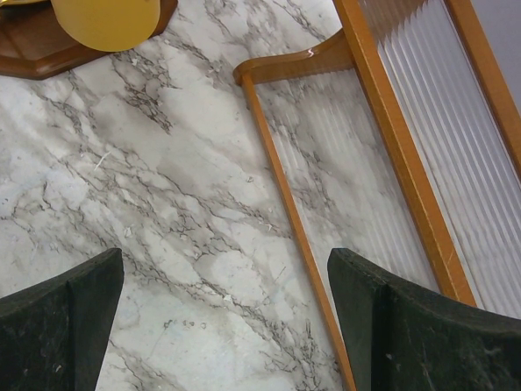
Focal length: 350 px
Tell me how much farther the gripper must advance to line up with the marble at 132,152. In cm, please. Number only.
20.0
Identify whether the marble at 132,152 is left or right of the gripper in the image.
left
